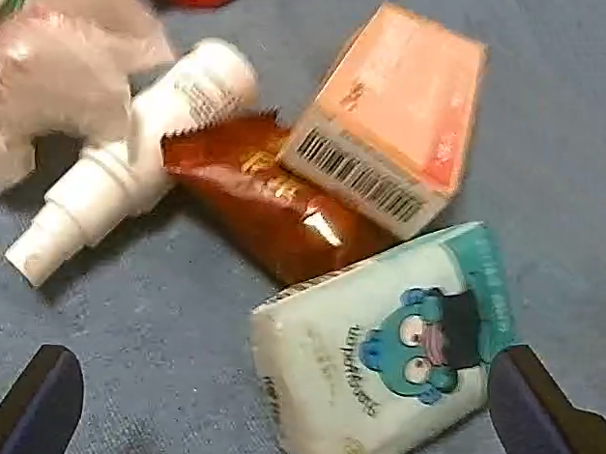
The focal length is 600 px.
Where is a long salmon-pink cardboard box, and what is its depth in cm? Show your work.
Location: (402, 110)
Edges: (329, 73), (468, 159)
Span in the image = sqrt((468 - 329)^2 + (159 - 73)^2) = 163 px
Physical span: about 4.7 cm
Distance = focal length * physical span / span in the image = 600 * 4.7 / 163 = 17.3 cm
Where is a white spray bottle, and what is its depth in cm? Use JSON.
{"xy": [136, 158], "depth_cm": 16.6}
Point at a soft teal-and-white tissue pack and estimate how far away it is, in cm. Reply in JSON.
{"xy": [383, 352], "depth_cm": 14.0}
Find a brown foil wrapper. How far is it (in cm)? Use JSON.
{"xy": [281, 207], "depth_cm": 16.3}
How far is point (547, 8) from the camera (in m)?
0.286
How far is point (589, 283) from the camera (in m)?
0.205
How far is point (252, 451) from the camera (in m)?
0.156
